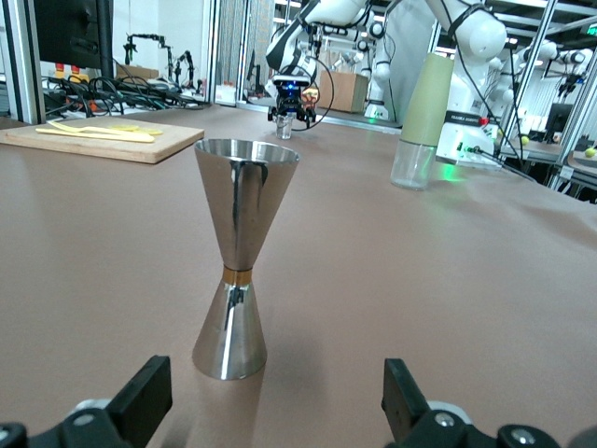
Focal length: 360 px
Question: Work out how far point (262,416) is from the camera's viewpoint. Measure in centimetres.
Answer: 16.6 centimetres

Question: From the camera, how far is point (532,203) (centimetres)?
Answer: 71.7 centimetres

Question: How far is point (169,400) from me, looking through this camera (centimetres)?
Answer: 14.9 centimetres

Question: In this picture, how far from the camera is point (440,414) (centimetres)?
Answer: 10.5 centimetres

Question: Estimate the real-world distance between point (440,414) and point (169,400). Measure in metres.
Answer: 0.106 metres

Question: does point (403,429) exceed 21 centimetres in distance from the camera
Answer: no

